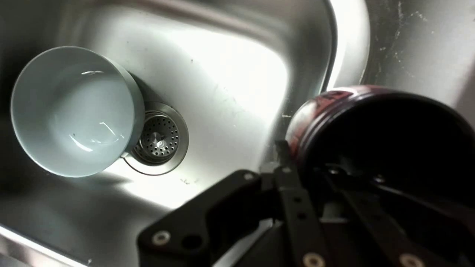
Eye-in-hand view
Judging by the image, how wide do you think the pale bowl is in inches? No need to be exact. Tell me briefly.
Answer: Side to side, the width of the pale bowl is about 7 inches.
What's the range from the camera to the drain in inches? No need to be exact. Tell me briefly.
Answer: The camera is separated from the drain by 17 inches.
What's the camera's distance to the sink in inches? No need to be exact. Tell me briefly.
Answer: The z-distance from the camera to the sink is 16 inches.
